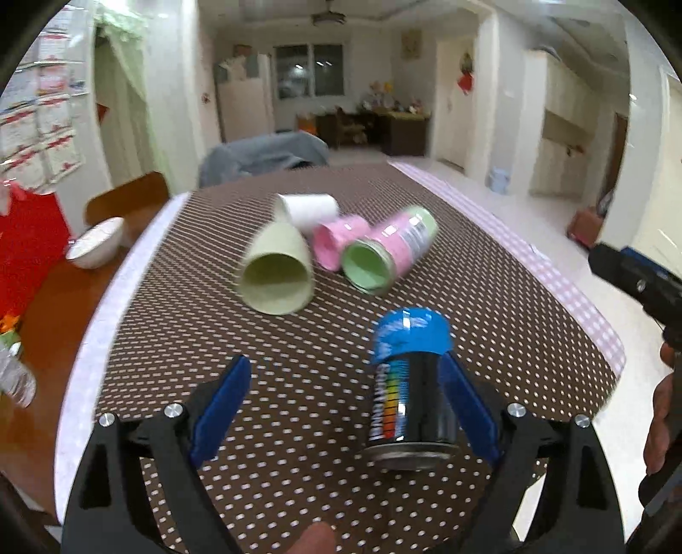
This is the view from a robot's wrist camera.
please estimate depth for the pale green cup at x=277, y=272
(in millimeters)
roughly 299 millimeters
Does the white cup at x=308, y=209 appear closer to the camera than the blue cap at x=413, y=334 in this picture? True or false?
false
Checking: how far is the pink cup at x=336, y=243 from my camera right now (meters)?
roughly 0.302 meters
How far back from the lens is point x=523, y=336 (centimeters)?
roughly 24.5 centimeters
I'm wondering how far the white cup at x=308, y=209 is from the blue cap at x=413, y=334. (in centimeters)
roughly 26.1 centimeters
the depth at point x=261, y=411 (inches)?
roughly 7.8 inches
